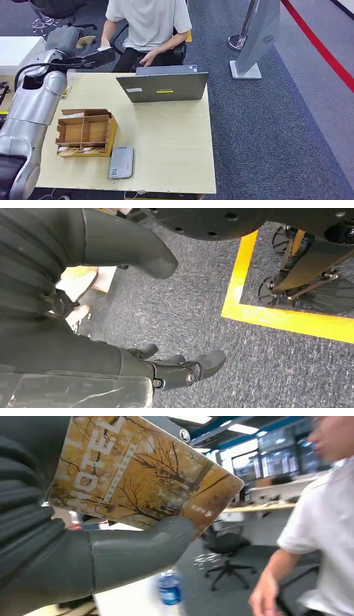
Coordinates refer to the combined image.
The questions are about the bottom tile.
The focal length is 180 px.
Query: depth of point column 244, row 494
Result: 4.28 m
